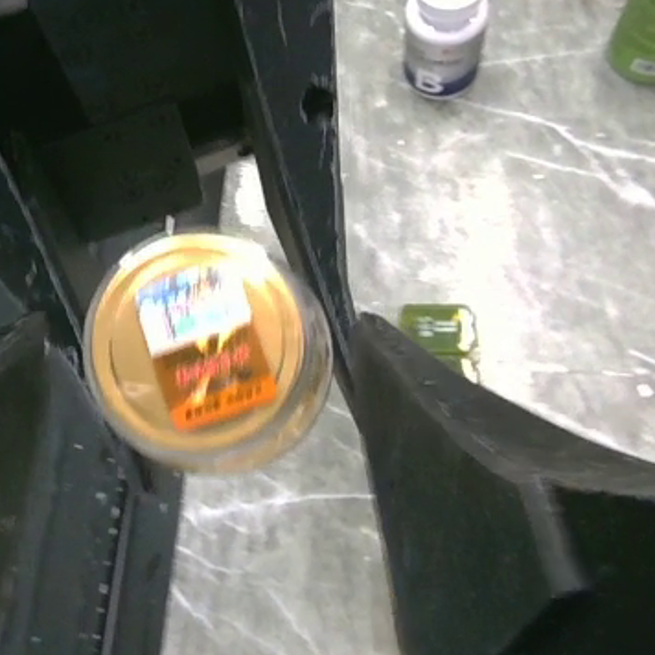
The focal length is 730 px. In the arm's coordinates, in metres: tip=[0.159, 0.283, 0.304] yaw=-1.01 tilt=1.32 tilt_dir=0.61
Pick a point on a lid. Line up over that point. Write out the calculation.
Lid: pixel (206, 344)
Going straight down, the gripper lands at: (201, 330)
Offset right in the image ≈ 0.008 m
Offset up in the image ≈ -0.011 m
Image right, in the arm's axes = (cos(yaw), sin(yaw)) = (cos(-1.01), sin(-1.01)) = (0.532, -0.847)
Image up, in the arm's axes = (-sin(yaw), cos(yaw)) = (0.847, 0.532)
Move = offset right × image right + offset up × image up = 0.008 × (0.532, -0.847) + (-0.011) × (0.847, 0.532) = (-0.005, -0.013) m
Goal = tip + move = (0.159, 0.283) + (-0.005, -0.013) = (0.154, 0.270) m
Distance to move = √((-0.005)² + (-0.013)²) = 0.014 m
Lined up before moving (within 0.02 m)? 0.014 < 0.02, so yes
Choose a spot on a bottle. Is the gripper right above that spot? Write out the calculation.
Bottle: pixel (448, 4)
Going straight down, the gripper lands at: (201, 330)
Offset right in the image ≈ 0.095 m
Offset up in the image ≈ 0.259 m
Image right, in the arm's axes = (cos(yaw), sin(yaw)) = (cos(-1.01), sin(-1.01)) = (0.532, -0.847)
Image up, in the arm's axes = (-sin(yaw), cos(yaw)) = (0.847, 0.532)
Move = offset right × image right + offset up × image up = 0.095 × (0.532, -0.847) + 0.259 × (0.847, 0.532) = (0.270, 0.057) m
Goal = tip + move = (0.159, 0.283) + (0.270, 0.057) = (0.429, 0.340) m
Distance to move = √(0.270² + 0.057²) = 0.276 m
Lined up (within 0.02 m)? 0.276 ≥ 0.02, so no
